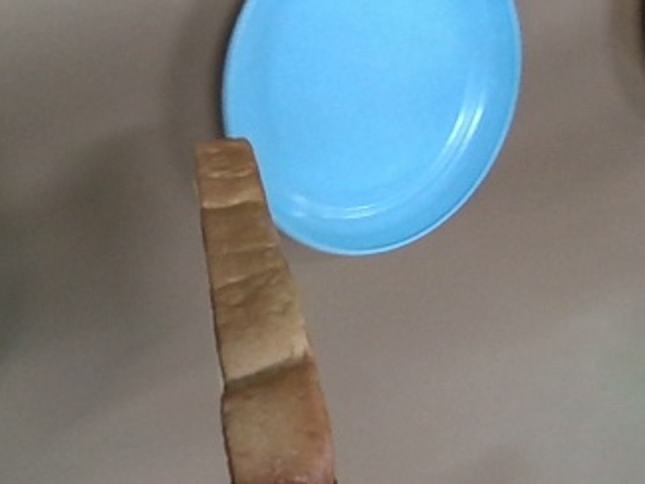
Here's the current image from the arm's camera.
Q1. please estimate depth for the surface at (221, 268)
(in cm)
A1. 17.8 cm

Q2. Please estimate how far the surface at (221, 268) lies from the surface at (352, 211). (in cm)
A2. 29.7 cm

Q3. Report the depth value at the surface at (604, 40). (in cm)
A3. 55.1 cm

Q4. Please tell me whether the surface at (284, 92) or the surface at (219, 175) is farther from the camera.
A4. the surface at (284, 92)

